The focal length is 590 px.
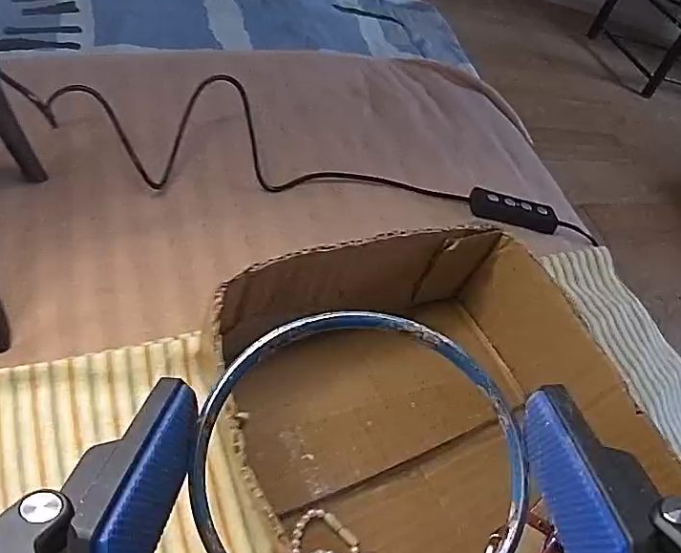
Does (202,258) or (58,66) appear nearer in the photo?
(202,258)

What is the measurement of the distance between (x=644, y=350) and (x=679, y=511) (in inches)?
13.34

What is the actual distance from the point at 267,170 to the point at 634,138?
1.25m

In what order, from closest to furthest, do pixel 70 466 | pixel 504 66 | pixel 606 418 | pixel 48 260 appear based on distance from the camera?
pixel 70 466
pixel 606 418
pixel 48 260
pixel 504 66

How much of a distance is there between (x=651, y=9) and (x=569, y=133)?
3.715ft

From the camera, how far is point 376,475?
10.14 inches

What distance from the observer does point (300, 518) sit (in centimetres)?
23.6

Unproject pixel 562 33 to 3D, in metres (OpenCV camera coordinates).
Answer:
(0.685, -0.744, 1.618)

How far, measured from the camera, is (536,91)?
130.3cm

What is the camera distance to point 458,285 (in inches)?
12.95

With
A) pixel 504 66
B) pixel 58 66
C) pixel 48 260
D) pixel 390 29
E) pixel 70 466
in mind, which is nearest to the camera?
pixel 70 466

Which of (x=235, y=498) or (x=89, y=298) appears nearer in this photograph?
(x=235, y=498)

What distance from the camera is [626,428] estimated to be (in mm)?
259

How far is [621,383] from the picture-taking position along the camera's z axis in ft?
0.86

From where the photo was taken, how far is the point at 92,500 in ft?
0.25

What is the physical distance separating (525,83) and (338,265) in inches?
48.12

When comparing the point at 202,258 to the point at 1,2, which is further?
the point at 1,2

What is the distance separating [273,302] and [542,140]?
1052 mm

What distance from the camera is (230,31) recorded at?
1.620ft

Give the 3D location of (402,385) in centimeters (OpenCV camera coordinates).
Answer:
(3.1, 5.5, 29.2)

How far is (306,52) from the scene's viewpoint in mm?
477

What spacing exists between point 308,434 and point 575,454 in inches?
7.27

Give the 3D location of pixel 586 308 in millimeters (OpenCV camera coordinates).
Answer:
(166, 23, 373)
